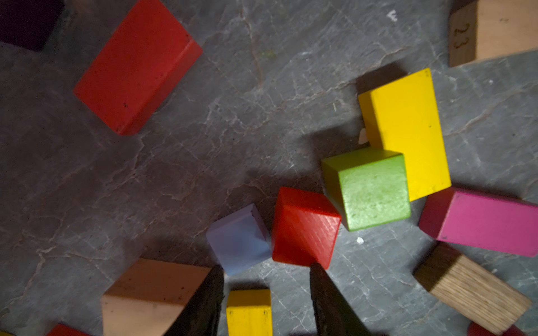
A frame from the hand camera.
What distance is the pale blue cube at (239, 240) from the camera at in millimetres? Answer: 108 mm
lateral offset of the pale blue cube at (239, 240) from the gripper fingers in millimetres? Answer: 16 mm left
